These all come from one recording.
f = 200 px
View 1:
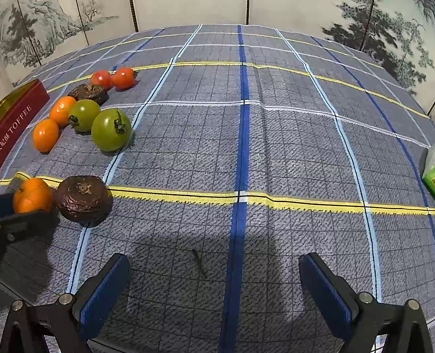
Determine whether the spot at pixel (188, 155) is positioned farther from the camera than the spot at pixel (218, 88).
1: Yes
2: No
2
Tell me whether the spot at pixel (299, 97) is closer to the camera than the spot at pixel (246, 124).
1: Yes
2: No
2
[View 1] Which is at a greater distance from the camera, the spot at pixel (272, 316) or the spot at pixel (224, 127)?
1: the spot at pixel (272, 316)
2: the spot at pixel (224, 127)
2
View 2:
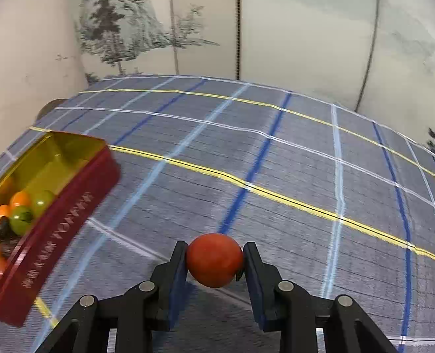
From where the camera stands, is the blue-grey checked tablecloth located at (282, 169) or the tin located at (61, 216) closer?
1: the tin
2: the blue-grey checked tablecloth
1
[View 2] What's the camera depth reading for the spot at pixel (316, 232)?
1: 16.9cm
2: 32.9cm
1
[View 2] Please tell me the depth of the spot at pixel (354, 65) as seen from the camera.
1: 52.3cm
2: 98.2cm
1
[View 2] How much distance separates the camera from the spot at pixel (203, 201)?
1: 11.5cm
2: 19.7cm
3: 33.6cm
2
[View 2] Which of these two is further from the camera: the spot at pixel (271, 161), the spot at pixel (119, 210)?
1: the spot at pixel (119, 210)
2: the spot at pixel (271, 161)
2
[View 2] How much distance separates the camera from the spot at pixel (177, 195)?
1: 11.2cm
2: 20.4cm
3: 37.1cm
2
